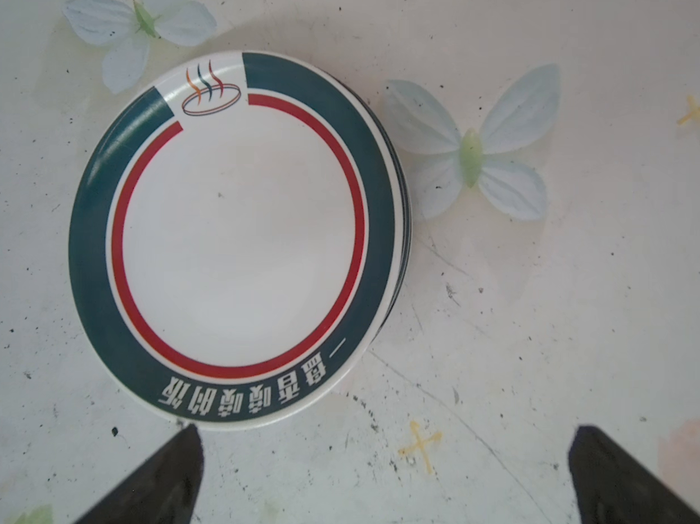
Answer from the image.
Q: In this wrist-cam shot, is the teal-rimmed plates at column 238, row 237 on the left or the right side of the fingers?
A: left
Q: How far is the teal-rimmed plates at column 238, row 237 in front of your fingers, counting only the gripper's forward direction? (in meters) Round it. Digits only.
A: 0.12
